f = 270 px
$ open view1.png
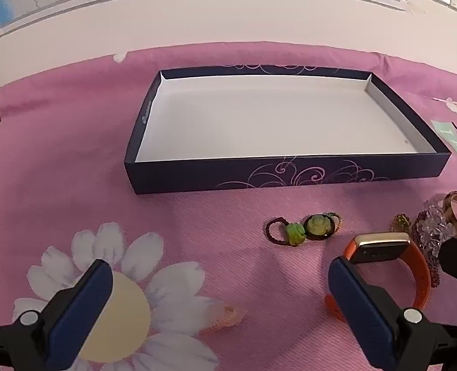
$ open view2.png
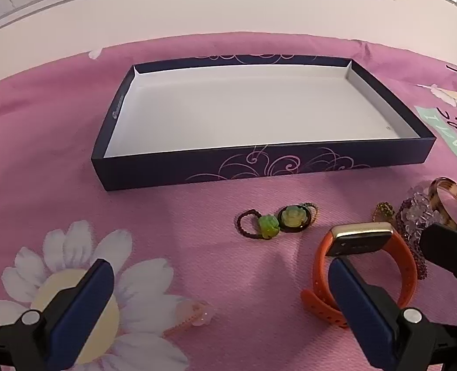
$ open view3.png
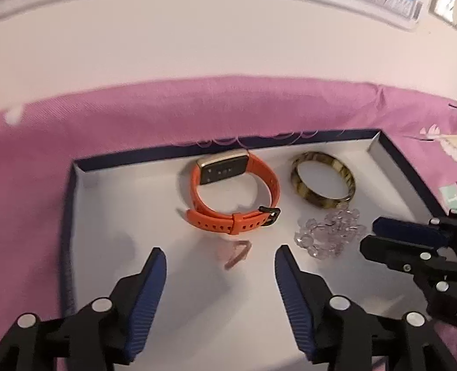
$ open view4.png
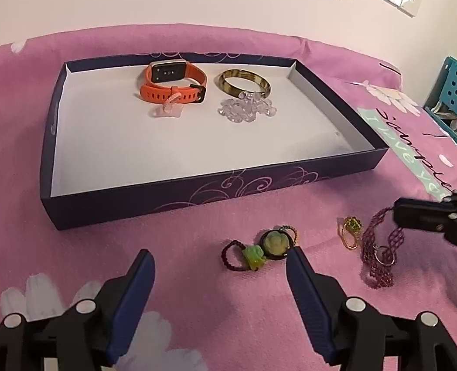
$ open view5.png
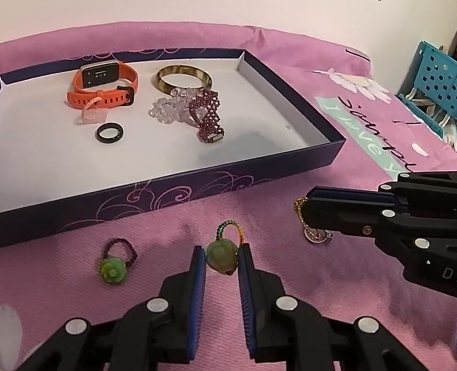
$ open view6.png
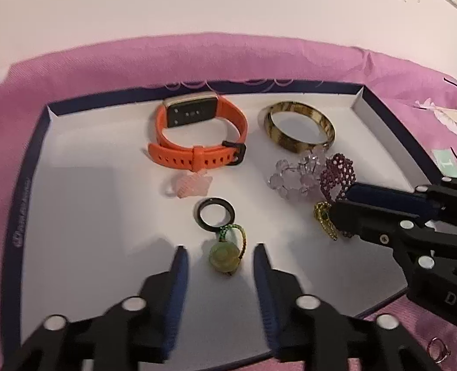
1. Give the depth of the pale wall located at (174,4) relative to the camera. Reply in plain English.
Maybe 21.2 centimetres.
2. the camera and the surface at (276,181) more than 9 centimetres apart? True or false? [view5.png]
true
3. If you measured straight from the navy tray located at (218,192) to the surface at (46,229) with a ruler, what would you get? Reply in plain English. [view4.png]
It comes to 11.6 centimetres.
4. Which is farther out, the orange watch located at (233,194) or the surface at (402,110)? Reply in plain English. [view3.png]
The more distant is the surface at (402,110).
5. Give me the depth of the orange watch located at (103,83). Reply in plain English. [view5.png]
I'd say 24.4 centimetres.
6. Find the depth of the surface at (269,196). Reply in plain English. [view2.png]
About 18.9 centimetres from the camera.
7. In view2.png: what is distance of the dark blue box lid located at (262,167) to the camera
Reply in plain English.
It's about 19.4 centimetres away.
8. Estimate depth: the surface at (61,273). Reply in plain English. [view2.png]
Maybe 14.1 centimetres.
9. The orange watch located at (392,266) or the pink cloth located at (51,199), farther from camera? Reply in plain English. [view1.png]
The pink cloth is farther.
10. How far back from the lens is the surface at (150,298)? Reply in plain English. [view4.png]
13.2 centimetres.
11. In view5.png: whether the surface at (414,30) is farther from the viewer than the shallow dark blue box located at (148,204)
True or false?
true
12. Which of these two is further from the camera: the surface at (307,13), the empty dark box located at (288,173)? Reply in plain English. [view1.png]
The farther one is the surface at (307,13).
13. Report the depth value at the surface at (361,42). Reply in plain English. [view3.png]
About 26.6 centimetres.
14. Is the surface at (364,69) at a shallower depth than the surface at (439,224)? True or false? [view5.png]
false
